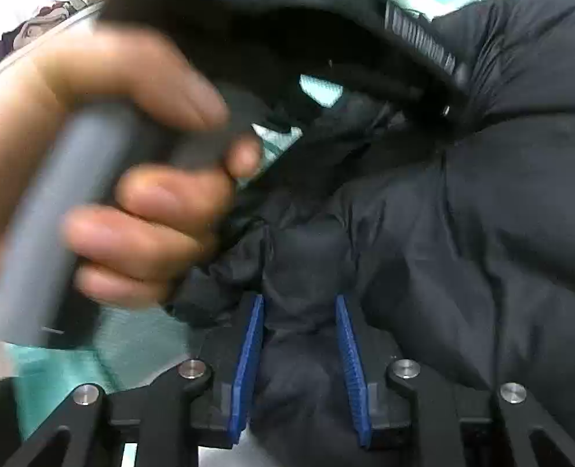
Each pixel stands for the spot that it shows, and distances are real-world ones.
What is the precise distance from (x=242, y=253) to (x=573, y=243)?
4.33 inches

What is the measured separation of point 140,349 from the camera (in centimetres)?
18.2

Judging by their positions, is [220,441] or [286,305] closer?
[220,441]

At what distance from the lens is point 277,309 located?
0.402 feet

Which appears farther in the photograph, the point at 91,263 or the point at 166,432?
the point at 91,263

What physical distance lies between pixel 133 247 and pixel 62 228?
0.021m

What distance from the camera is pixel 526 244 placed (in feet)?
0.300

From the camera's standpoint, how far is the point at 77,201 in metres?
0.087

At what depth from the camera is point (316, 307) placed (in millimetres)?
121

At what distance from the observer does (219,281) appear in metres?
0.122

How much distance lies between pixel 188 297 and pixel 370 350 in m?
0.062

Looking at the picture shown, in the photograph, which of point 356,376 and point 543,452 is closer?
point 543,452

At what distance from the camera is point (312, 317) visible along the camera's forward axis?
121mm

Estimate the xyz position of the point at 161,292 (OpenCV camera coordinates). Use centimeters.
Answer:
(-4.0, 1.9, 10.6)

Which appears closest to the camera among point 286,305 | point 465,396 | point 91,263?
point 465,396

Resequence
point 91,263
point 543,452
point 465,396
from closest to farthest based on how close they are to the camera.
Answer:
point 543,452 → point 465,396 → point 91,263

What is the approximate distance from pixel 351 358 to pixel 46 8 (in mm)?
2129

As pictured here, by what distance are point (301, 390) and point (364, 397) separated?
0.038m

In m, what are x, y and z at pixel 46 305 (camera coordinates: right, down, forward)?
(-0.070, 0.022, 0.085)

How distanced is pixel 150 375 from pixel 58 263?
109 millimetres

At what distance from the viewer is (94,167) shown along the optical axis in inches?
3.50

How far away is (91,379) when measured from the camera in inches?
6.78

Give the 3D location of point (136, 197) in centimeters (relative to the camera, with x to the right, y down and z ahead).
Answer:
(-4.2, -0.9, 9.2)
